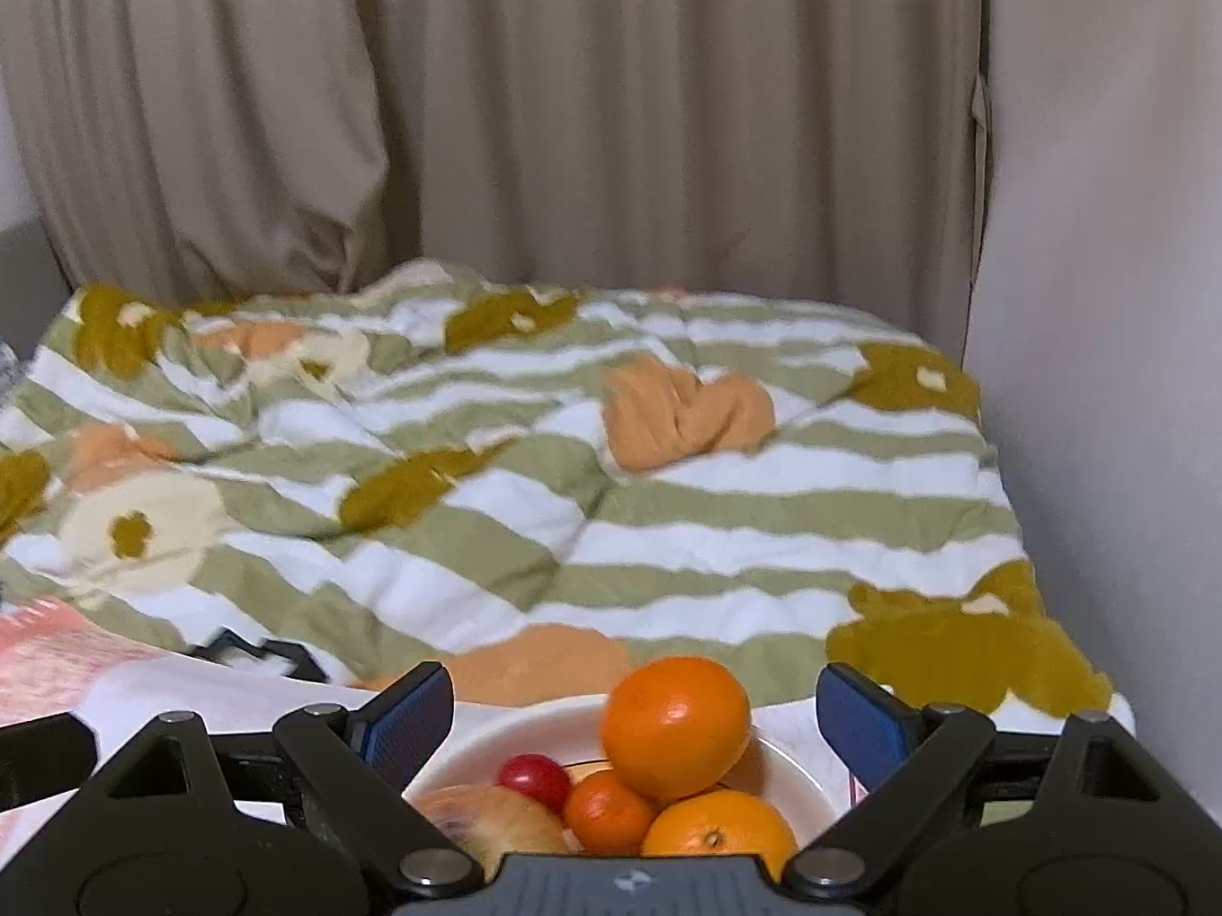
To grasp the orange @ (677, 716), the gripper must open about 2.3 in.
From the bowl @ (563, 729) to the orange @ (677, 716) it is 2.6 in.
